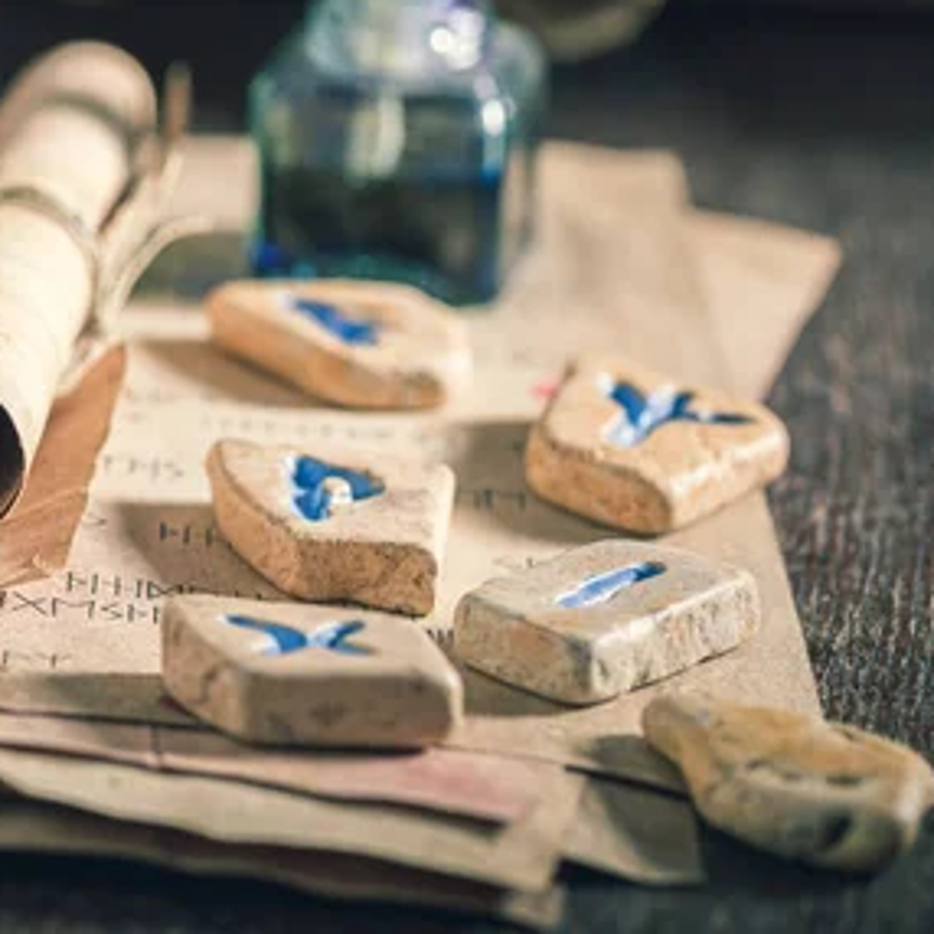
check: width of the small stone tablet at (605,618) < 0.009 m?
no
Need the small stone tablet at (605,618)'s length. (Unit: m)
about 0.041 m
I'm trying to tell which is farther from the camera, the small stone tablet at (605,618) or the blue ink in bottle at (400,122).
the blue ink in bottle
